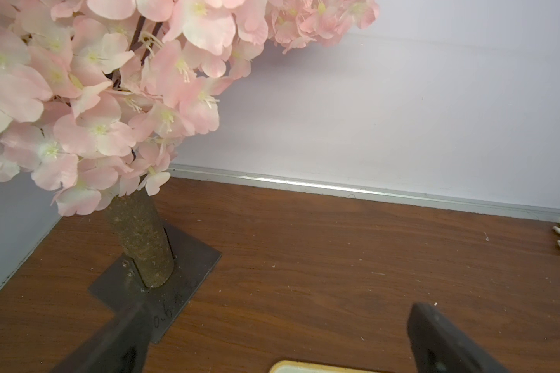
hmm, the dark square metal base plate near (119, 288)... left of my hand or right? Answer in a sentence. Relative to the gripper, the dark square metal base plate near (119, 288) is on the left.
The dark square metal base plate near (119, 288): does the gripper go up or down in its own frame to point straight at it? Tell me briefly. Go down.
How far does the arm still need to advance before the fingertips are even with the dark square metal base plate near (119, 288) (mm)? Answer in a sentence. Depth-wise, along the approach, the dark square metal base plate near (119, 288) lies in front of the fingers by 194 millimetres.
